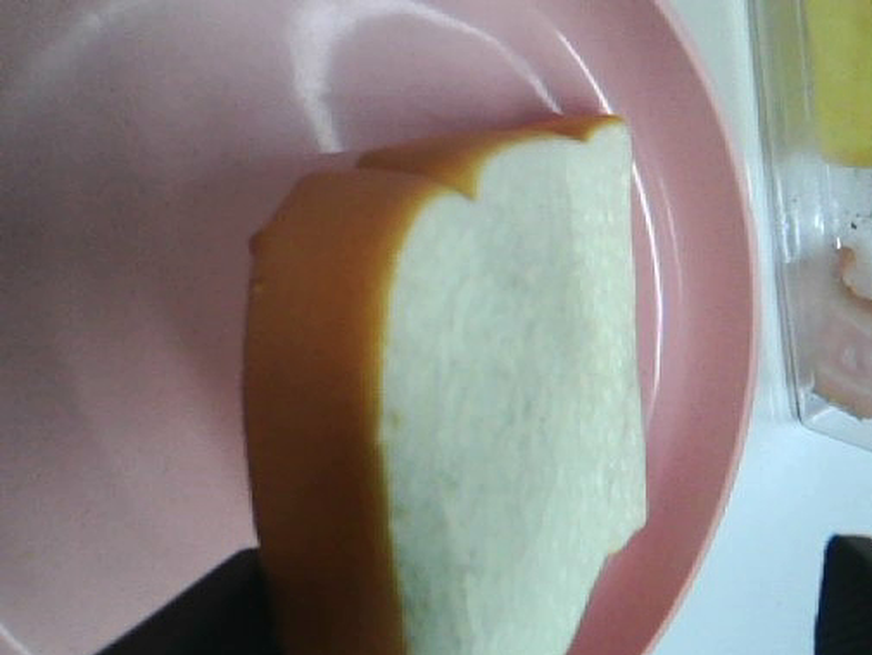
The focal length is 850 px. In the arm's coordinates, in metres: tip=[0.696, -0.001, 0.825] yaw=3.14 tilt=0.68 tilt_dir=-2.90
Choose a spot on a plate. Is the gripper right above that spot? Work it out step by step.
Plate: at (163, 121)
Spot straight below the gripper: (294, 451)
Offset right in the picture ~ -0.021 m
Offset up in the picture ~ 0.067 m
Picture right, in the arm's axes = (cos(yaw), sin(yaw)) = (cos(3.14), sin(3.14)) = (-1.000, 0.002)
Picture up, in the arm's axes = (-sin(yaw), cos(yaw)) = (-0.002, -1.000)
Move = offset right * picture right + offset up * picture up = -0.021 * (-1.000, 0.002) + 0.067 * (-0.002, -1.000) = (0.021, -0.067) m
Goal = tip + move = (0.696, -0.001) + (0.021, -0.067) = (0.717, -0.068) m
Distance to move = sqrt(0.021**2 + (-0.067)**2) = 0.070 m
Lined up (within 0.02 m)? 0.070 >= 0.02, so no
